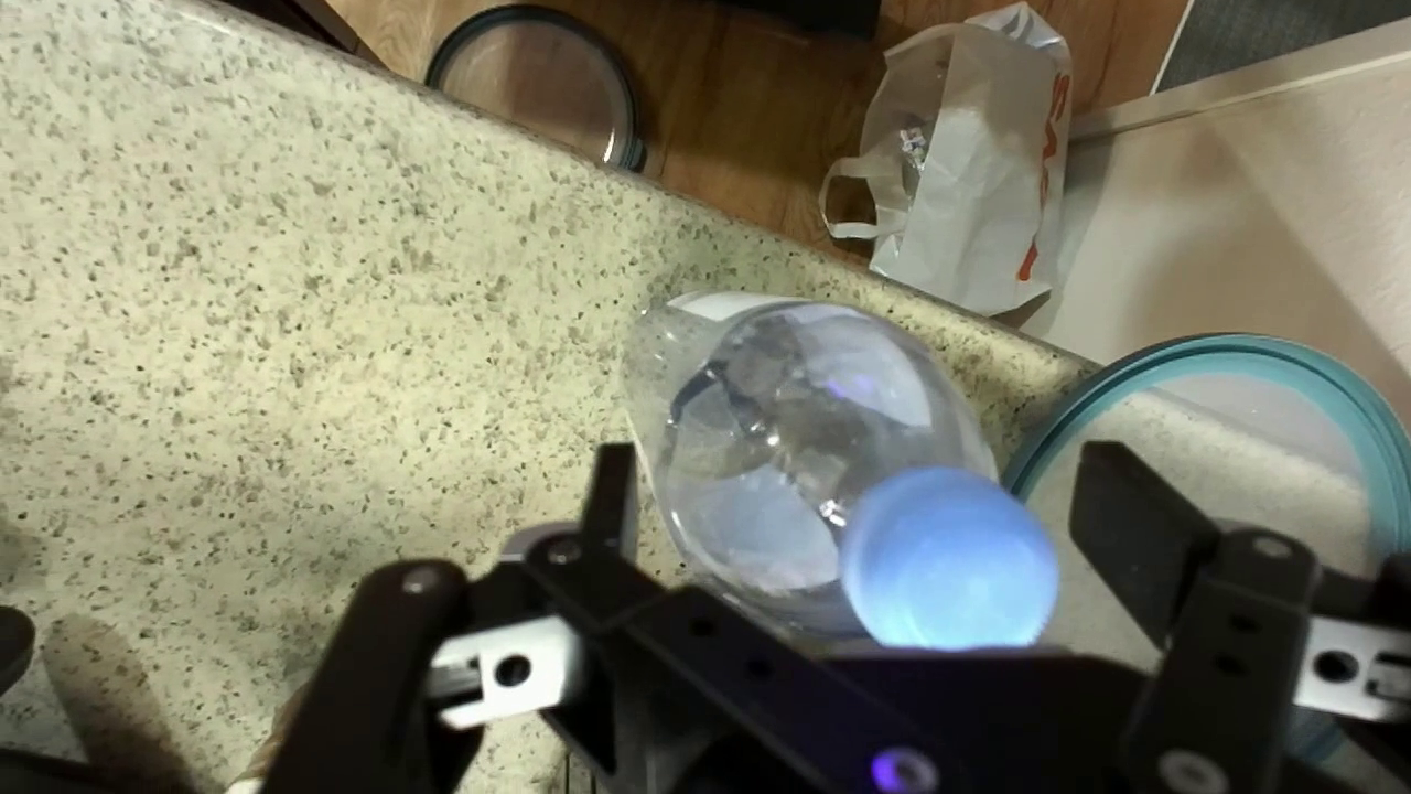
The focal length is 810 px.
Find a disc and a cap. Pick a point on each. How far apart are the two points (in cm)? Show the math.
Disc: at (1235, 358), depth ≈ 40.4 cm
Cap: at (951, 557), depth ≈ 12.5 cm
Offset across the image ≈ 22.9 cm
Depth offset = 40.4 - 12.5 = 27.9 cm
Distance = √(offset across the image² + depth offset²) = √(22.9² + 27.9²) = 36.1 cm
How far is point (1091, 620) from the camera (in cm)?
41.8
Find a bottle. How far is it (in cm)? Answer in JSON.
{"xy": [761, 441], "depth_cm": 17.6}
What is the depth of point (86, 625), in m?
0.337
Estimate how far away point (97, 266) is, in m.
0.318
